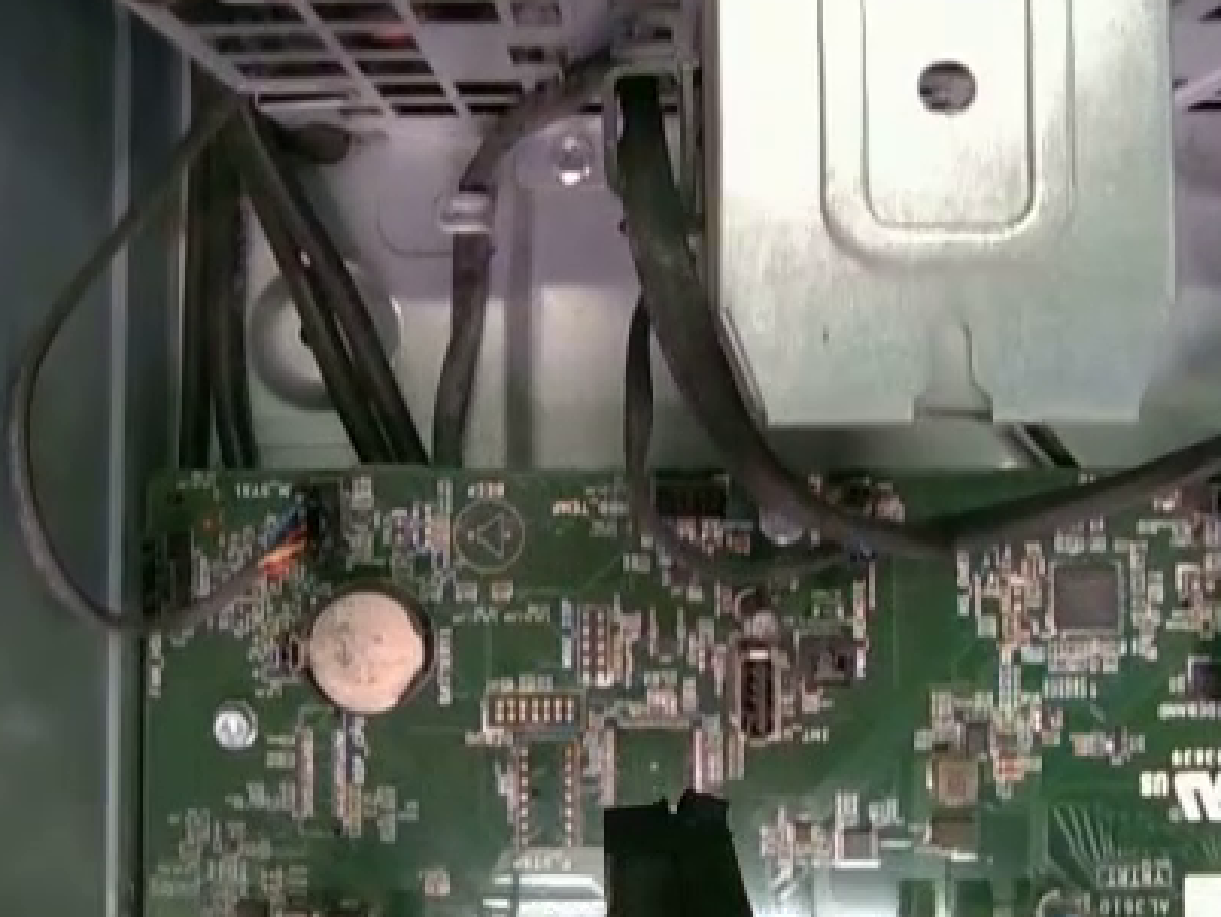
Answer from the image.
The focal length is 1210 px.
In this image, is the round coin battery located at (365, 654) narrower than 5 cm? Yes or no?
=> yes
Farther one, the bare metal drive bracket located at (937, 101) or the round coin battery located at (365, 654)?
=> Of the bare metal drive bracket located at (937, 101) and the round coin battery located at (365, 654), the one farther from the camera is the round coin battery.
